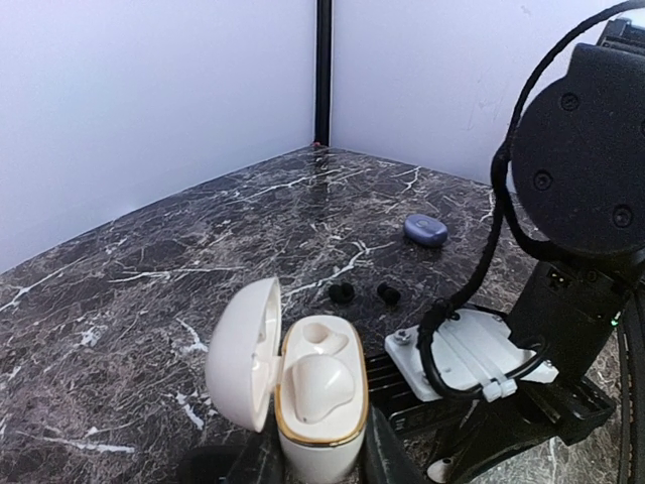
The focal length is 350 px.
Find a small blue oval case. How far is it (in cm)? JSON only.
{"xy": [424, 229], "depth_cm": 43.4}
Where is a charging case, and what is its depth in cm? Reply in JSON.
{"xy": [316, 380], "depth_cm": 7.5}
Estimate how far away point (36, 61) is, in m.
0.34
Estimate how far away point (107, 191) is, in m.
0.51
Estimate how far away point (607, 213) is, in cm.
7.0
